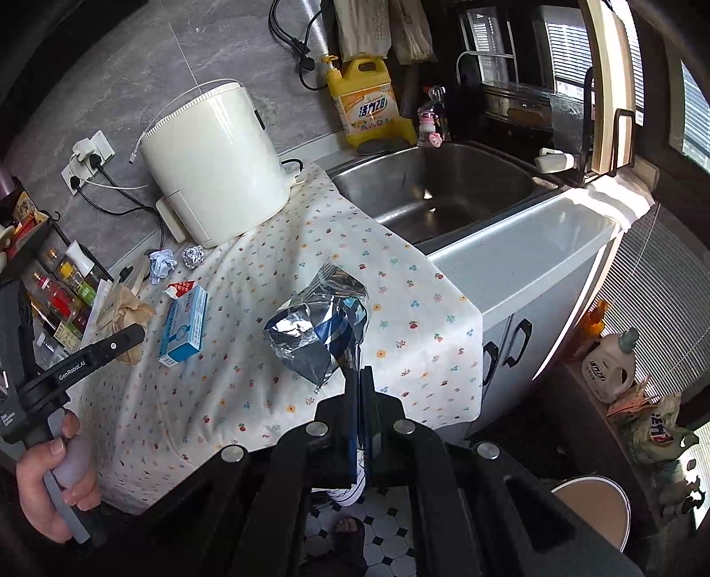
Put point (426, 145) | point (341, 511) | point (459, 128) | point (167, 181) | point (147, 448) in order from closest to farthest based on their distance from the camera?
1. point (147, 448)
2. point (167, 181)
3. point (426, 145)
4. point (459, 128)
5. point (341, 511)

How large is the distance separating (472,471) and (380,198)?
0.570m

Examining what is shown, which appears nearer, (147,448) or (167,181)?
(147,448)

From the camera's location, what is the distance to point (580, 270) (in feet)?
0.936

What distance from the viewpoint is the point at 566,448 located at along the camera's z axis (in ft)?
2.195

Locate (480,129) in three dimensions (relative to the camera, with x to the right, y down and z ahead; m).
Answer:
(0.246, -0.340, 0.416)

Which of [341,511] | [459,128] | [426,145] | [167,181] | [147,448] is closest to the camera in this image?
[147,448]

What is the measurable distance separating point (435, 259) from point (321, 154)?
0.480 meters

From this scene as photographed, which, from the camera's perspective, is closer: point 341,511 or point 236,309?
point 236,309

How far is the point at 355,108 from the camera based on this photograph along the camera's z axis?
48.6 cm

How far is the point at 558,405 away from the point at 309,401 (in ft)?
2.966

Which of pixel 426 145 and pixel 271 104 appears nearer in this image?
pixel 426 145

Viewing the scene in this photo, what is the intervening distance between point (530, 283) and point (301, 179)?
17.14 inches

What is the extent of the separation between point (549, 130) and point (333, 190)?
1.236 feet

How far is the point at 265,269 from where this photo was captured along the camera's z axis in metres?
0.344

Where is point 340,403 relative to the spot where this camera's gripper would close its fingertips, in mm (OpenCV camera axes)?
(-6, 0, -35)

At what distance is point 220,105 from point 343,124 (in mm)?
332

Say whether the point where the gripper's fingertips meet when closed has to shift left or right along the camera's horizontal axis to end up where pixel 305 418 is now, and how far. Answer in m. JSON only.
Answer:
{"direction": "left", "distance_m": 0.042}

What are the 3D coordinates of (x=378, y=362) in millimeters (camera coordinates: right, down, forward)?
(18, 47, 213)

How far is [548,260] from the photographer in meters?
0.230

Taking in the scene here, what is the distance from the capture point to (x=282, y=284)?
0.301 meters

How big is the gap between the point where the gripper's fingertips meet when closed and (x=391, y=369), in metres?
0.088

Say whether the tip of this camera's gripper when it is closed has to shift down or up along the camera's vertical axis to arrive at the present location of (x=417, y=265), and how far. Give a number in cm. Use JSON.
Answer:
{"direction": "up", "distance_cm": 7.3}

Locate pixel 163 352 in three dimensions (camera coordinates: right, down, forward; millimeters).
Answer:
(-232, 60, 267)

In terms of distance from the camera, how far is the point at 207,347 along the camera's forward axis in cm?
28.1

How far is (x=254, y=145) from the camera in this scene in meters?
0.349

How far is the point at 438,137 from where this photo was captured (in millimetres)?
384
